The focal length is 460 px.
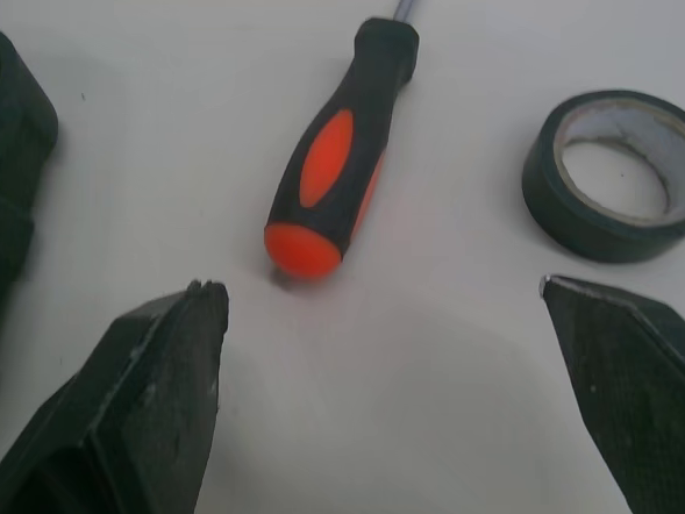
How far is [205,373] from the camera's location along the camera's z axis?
0.083 metres

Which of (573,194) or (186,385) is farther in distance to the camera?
(573,194)

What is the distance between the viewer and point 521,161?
0.155 m

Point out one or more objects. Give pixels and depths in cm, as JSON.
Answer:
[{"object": "orange-and-black-handled screwdriver", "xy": [337, 157], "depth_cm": 13.2}]

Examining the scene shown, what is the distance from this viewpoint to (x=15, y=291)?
0.135 metres

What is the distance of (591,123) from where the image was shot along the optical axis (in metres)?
0.151

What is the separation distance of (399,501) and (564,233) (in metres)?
0.088

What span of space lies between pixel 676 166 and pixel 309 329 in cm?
12.4

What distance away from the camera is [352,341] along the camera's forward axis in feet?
0.414

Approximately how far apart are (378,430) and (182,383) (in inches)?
2.34

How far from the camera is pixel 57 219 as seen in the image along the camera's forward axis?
0.484ft

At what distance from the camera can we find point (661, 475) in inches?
2.53

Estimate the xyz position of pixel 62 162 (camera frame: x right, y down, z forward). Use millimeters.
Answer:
(-96, -32, 159)

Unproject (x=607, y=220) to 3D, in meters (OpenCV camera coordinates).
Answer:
(0.074, -0.010, 0.131)

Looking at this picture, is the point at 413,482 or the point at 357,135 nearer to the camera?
the point at 413,482

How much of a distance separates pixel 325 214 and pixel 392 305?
0.031 meters

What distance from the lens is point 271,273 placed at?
0.447 ft

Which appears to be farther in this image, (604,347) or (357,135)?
(357,135)
